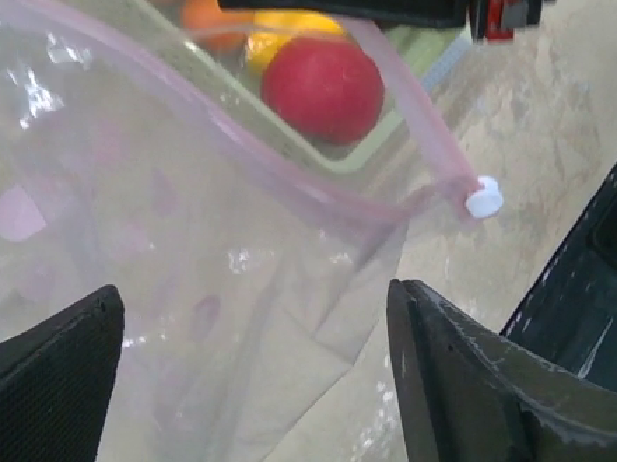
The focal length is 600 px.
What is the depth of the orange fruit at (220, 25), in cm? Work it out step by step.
Actual size ≈ 4.8 cm
Opposite edges: (183, 3), (243, 39)
Size in the image = sqrt((243 - 183)^2 + (39 - 3)^2) = 70 px
Distance from the camera = focal length * actual size / size in the image = 600 * 4.8 / 70 = 41.1 cm
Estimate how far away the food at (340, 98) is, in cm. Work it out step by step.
Actual size ≈ 7.6 cm
Opposite edges: (279, 52), (375, 124)
Size in the image = sqrt((375 - 279)^2 + (124 - 52)^2) = 120 px
Distance from the camera = focal length * actual size / size in the image = 600 * 7.6 / 120 = 38.0 cm
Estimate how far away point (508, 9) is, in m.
0.16
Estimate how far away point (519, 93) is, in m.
0.52
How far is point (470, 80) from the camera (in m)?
0.51
